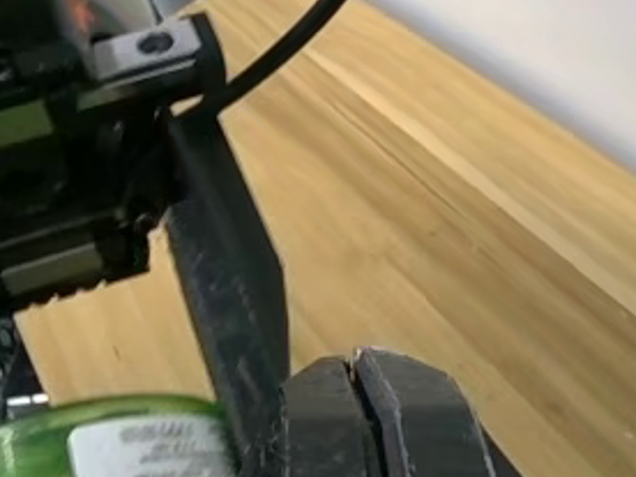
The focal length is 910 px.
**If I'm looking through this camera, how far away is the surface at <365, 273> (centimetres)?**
46.5 cm

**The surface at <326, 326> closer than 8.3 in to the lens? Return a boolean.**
false

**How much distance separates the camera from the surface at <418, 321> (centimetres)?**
43.2 cm

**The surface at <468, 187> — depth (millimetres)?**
479 mm

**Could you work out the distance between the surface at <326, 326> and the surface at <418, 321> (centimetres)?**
4.8 cm

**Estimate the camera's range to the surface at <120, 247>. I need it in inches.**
6.7 in

